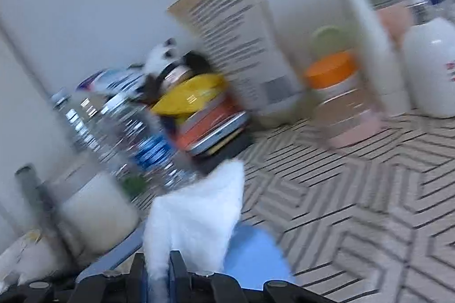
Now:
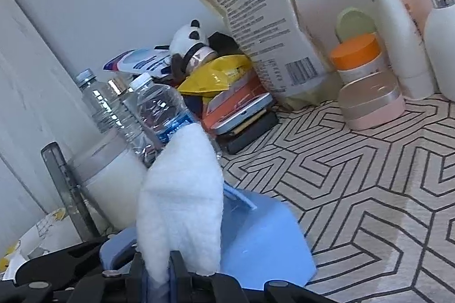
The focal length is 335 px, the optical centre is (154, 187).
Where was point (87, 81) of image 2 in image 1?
[62, 100]
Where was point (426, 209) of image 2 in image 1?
[406, 227]
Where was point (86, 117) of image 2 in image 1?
[60, 138]
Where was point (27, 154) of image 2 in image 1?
[0, 177]
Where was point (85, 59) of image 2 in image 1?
[60, 77]
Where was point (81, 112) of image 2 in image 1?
[55, 133]
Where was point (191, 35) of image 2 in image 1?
[166, 55]
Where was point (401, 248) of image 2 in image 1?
[382, 266]
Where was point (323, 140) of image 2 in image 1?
[300, 159]
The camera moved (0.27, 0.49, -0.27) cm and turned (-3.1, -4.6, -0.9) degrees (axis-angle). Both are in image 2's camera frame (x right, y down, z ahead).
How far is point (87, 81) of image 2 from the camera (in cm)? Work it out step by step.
Same point in image 1: (62, 100)
Lens distortion: too large to triangulate
Depth ≈ 47.2 cm
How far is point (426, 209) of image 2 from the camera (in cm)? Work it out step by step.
Same point in image 1: (406, 227)
Lens distortion: too large to triangulate
Depth ≈ 15.5 cm
